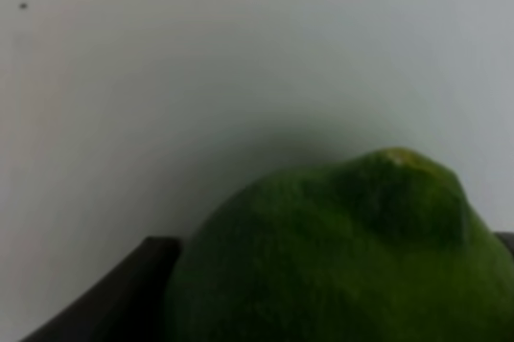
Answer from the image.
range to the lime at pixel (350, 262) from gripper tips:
4.7 centimetres
